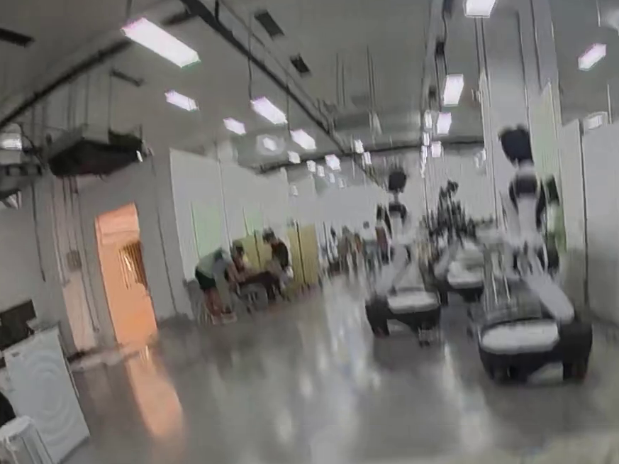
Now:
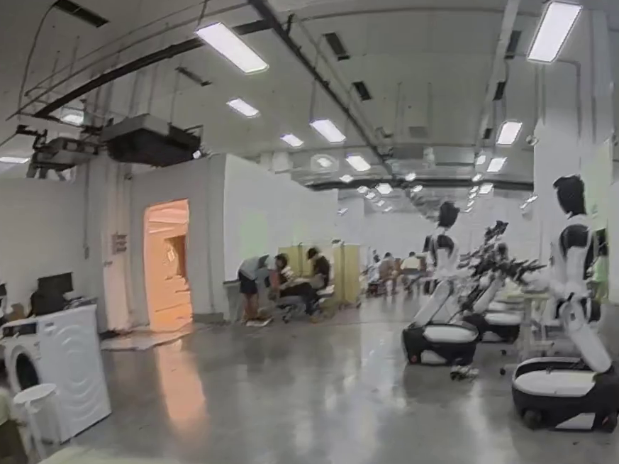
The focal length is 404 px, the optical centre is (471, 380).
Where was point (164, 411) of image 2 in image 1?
[142, 423]
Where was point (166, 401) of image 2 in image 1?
[142, 412]
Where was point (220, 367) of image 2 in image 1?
[190, 369]
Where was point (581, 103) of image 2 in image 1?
[523, 52]
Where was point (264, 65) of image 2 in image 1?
[196, 56]
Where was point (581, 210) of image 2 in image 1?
[528, 159]
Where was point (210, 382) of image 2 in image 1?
[183, 386]
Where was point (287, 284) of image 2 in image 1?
[246, 274]
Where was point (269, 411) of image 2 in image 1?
[245, 405]
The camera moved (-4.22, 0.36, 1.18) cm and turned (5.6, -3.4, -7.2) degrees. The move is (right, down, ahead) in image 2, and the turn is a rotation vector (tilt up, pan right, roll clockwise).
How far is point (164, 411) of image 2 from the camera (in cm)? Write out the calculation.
Same point in image 1: (142, 423)
Lens distortion: too large to triangulate
Depth by eye ≈ 259.5 cm
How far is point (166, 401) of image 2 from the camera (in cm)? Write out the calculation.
Same point in image 1: (142, 412)
Lens distortion: too large to triangulate
Depth by eye ≈ 279.5 cm
